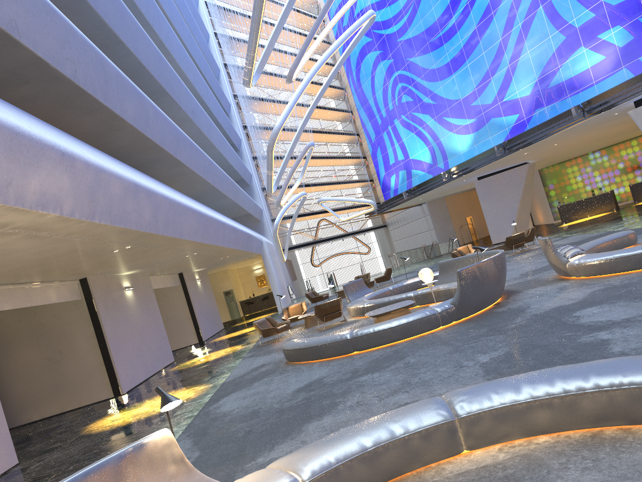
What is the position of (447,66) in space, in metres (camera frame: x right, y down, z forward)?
(6.78, -10.35, 29.81)

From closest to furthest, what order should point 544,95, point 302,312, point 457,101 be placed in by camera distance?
point 302,312, point 544,95, point 457,101

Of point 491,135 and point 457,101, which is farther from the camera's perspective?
point 457,101

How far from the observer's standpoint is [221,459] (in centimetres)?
653

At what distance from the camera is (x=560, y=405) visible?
4.30m

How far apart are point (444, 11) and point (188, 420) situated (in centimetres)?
2625

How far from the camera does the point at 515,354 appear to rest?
7211 millimetres

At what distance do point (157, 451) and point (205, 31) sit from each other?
38390 millimetres

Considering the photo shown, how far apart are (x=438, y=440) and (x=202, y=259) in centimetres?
1880

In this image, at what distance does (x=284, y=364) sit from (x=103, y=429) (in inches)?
151

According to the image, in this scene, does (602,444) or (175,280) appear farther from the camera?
(175,280)

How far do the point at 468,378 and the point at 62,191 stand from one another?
5664mm

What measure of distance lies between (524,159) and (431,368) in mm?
25232

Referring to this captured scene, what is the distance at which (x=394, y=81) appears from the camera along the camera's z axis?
116 ft

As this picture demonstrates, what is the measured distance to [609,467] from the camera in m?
3.69

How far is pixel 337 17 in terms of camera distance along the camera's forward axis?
75.4 feet

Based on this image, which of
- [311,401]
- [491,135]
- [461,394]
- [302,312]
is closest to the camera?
[461,394]

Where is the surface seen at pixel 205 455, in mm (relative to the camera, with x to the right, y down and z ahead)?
(-1430, 2425, 6905)

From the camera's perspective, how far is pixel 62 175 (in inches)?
281

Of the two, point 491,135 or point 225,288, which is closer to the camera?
point 491,135

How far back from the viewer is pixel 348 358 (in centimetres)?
1051

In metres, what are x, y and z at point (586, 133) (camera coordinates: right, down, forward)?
(12.53, -5.94, 26.23)

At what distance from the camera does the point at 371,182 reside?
6045 cm
